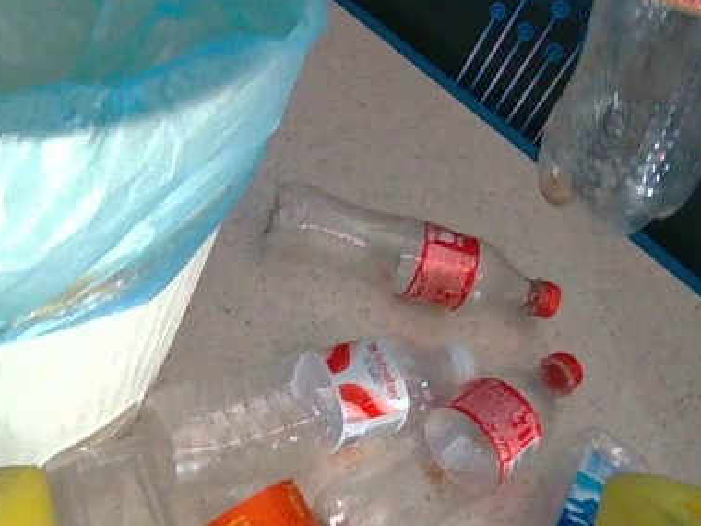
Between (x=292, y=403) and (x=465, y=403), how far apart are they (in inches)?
4.48

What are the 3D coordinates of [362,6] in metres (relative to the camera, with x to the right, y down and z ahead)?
(0.014, -0.306, 0.852)

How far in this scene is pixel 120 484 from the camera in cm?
38.4

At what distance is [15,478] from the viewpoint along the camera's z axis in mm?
83

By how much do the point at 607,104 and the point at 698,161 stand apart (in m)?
0.041

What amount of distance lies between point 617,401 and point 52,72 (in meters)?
0.486

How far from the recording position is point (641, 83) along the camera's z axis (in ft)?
0.787

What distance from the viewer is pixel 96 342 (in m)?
0.303

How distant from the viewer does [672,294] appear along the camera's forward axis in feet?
2.308

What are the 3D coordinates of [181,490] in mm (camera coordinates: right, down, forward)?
(-100, 134, 424)

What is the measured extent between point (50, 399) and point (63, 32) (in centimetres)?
18.4

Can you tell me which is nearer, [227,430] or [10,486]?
[10,486]

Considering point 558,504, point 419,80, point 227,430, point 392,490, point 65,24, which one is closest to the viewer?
point 65,24

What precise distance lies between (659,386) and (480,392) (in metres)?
0.222

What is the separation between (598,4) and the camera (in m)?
0.235

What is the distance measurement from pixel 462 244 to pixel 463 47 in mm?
331

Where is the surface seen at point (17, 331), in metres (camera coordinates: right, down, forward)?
(-0.110, 0.023, 0.232)

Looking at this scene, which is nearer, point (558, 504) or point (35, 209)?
point (35, 209)

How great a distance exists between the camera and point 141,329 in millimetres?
322

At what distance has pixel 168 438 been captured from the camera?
427 mm

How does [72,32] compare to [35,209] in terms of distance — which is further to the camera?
[72,32]

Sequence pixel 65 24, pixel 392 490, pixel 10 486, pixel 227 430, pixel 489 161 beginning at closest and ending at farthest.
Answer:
pixel 10 486
pixel 65 24
pixel 227 430
pixel 392 490
pixel 489 161

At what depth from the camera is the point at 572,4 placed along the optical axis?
2.287 ft
